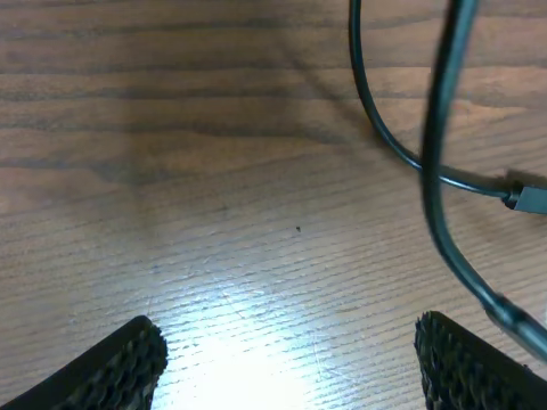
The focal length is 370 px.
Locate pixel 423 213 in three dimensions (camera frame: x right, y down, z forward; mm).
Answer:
(74, 4, 179)

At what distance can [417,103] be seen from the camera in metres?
0.175

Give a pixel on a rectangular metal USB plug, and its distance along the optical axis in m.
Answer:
(541, 201), 0.184 m

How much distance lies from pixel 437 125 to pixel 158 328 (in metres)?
0.159

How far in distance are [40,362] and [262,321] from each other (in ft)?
0.303

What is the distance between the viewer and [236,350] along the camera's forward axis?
16.8cm

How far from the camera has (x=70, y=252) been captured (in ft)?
0.501

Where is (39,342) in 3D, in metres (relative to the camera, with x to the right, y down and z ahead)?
(-0.095, 0.056, 0.153)

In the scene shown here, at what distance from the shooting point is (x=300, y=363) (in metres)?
0.173

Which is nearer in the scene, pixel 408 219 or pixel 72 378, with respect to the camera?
pixel 72 378

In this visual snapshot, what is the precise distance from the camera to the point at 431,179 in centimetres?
17.9

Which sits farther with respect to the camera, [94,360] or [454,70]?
[454,70]

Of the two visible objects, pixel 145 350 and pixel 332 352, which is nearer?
pixel 145 350

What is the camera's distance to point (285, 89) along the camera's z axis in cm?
16.4

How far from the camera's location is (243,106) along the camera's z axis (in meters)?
0.161

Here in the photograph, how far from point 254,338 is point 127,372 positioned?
0.310ft

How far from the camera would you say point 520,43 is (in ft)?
0.600
